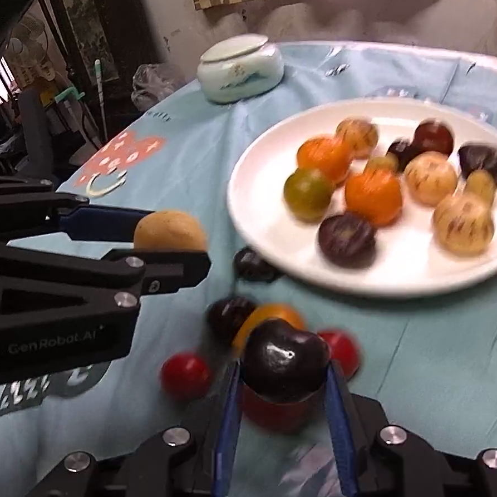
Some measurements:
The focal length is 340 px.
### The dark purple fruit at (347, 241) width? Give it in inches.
About 1.5 inches

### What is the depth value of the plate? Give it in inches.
About 8.7 inches

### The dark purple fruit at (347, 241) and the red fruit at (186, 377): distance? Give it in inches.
About 5.2 inches

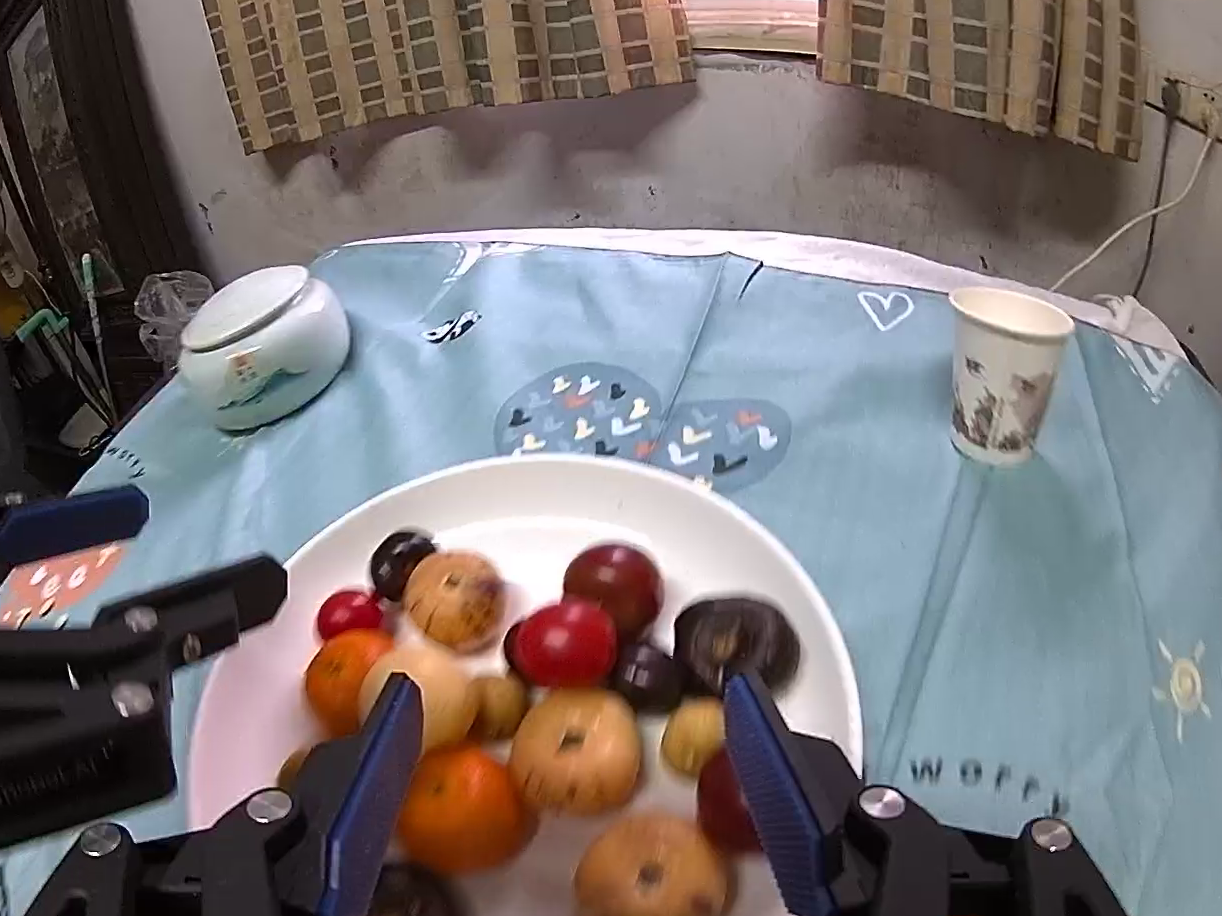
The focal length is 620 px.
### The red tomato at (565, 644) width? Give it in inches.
About 1.3 inches

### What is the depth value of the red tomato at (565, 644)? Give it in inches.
About 7.8 inches

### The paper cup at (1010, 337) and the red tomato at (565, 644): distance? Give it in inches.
About 9.8 inches

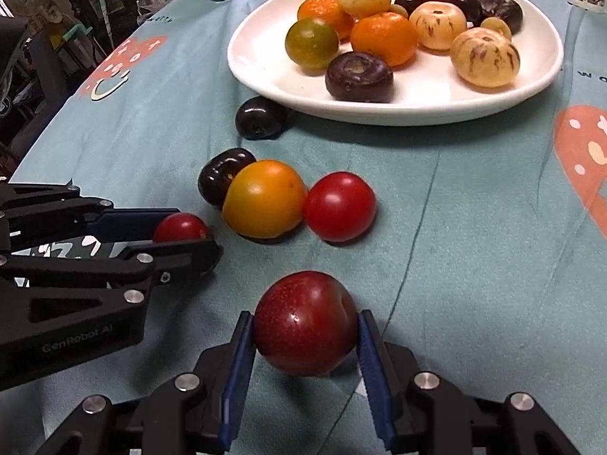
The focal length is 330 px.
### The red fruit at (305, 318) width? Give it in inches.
About 1.5 inches

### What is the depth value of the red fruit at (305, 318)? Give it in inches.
About 4.0 inches

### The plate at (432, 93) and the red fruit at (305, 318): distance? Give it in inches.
About 6.2 inches

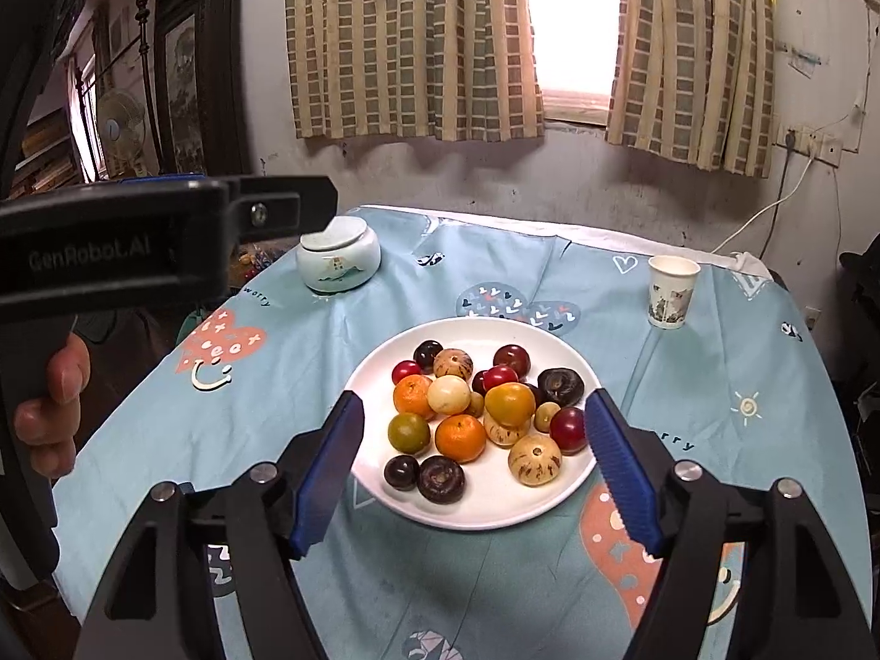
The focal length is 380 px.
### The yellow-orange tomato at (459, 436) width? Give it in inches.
About 1.8 inches

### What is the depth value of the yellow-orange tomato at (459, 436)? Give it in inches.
About 12.3 inches

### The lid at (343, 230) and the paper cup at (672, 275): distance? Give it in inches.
About 18.5 inches

